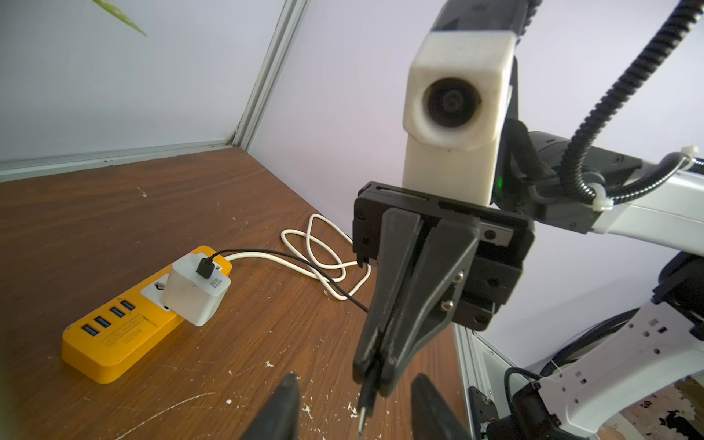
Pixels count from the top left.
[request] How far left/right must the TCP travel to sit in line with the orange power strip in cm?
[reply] Left 20.5 cm.
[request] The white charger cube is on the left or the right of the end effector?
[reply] Left.
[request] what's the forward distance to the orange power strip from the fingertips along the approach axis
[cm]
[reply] 8.7 cm.
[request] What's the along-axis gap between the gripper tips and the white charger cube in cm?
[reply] 12.8 cm.
